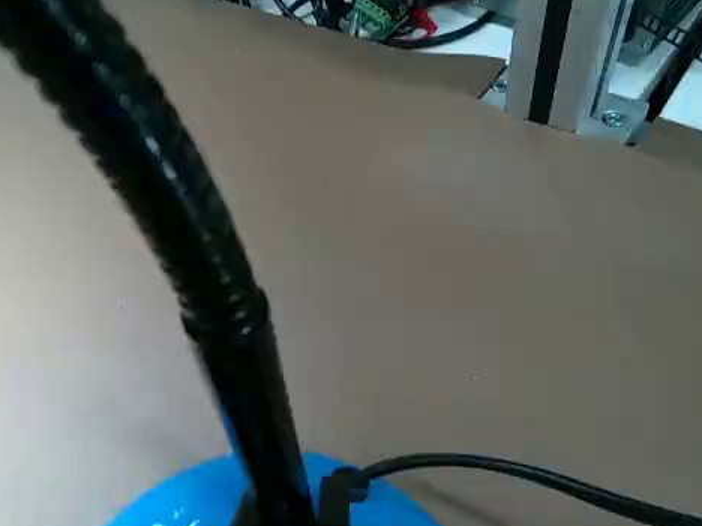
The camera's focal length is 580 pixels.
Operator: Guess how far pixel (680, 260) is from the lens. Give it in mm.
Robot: Looks like 243 mm.
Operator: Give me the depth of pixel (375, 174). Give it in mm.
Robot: That's 298 mm.
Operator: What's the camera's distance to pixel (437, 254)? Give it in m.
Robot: Somewhere near 0.260 m.
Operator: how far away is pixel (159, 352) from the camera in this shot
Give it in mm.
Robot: Its depth is about 241 mm.
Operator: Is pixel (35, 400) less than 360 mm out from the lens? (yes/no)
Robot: yes
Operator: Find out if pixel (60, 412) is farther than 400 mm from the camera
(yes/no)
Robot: no
